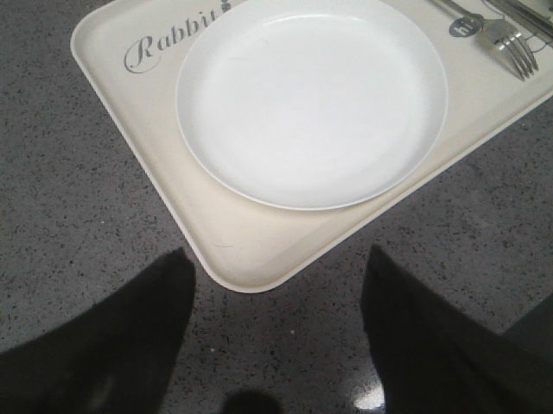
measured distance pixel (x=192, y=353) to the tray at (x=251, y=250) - 6.7 cm
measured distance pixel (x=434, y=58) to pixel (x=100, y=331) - 29.2 cm
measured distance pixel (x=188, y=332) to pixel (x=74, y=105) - 19.2 cm
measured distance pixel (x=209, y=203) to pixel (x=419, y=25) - 21.0 cm
